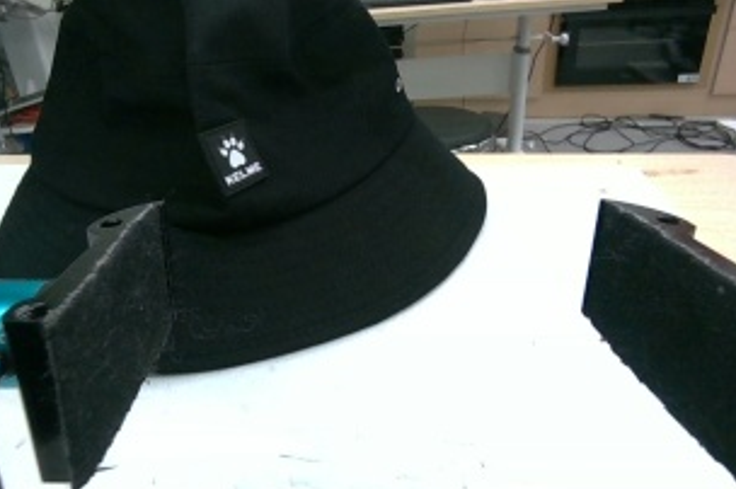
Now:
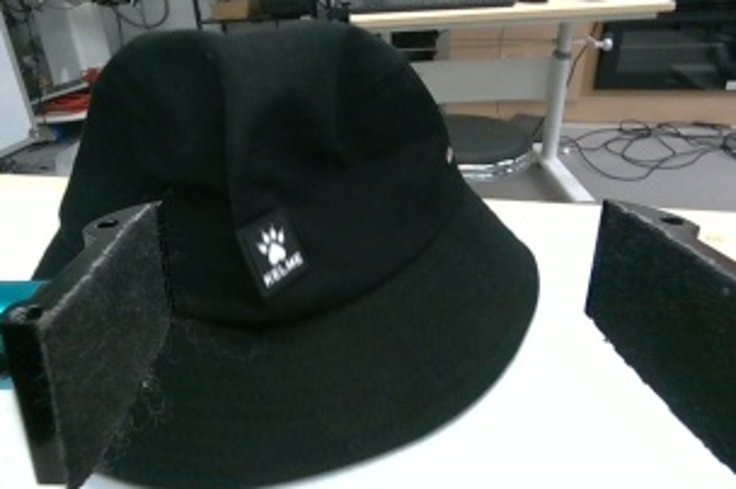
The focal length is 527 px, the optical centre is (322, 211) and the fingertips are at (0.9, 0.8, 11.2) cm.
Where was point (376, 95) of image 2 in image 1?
[327, 25]
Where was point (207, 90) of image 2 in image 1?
[167, 11]
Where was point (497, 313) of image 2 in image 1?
[447, 224]
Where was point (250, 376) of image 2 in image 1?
[215, 276]
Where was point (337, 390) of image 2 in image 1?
[298, 285]
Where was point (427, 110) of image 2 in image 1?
[375, 40]
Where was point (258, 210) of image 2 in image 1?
[220, 118]
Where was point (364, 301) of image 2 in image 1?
[322, 210]
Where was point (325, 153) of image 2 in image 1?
[281, 74]
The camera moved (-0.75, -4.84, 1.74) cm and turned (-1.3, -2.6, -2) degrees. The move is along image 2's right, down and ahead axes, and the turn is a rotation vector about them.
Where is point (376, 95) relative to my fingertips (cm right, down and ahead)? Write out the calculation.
In image 1: (327, 25)
Lens distortion: small
Corrected for the turn = (327, 25) rotated by (1.3, 2.6, 2) degrees = (358, 12)
Parallax in y = 12 - 95 = -83 px
Pixels from centre = 12 - 211 = -199 px
Depth = (focal length * move down - pixels from centre * move ahead) / parallax = (527 * (-4.84) - (-199) * 1.74) / (-83) = (-2550.68 - (-346.26)) / (-83) = -2204.42 / (-83) = 26.6 cm
Right of the camera = (x - centre x) * depth / focal length = (376 - 322) * 26.6 / 527 = 2.7 cm
Down from the camera = (y - centre y) * depth / focal length = (95 - 211) * 26.6 / 527 = -5.9 cm
From the fingertips = (right, down, depth) - fingertips = (2.7, -5.9, 26.6) - (0.9, 0.8, 11.2) = (1.8, -6.7, 15.4) cm
Between the fingers? no
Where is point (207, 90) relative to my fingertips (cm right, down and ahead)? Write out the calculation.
In image 1: (167, 11)
Lens distortion: small
Corrected for the turn = (167, 11) rotated by (1.3, 2.6, 2) degrees = (199, -5)
Parallax in y = -5 - 90 = -95 px
Pixels from centre = -5 - 211 = -216 px
Depth = (focal length * move down - pixels from centre * move ahead) / parallax = (527 * (-4.84) - (-216) * 1.74) / (-95) = (-2550.68 - (-375.84)) / (-95) = -2174.84 / (-95) = 22.9 cm
Right of the camera = (x - centre x) * depth / focal length = (207 - 322) * 22.9 / 527 = -5.0 cm
Down from the camera = (y - centre y) * depth / focal length = (90 - 211) * 22.9 / 527 = -5.3 cm
From the fingertips = (right, down, depth) - fingertips = (-5.0, -5.3, 22.9) - (0.9, 0.8, 11.2) = (-5.9, -6.1, 11.7) cm
Between the fingers? no
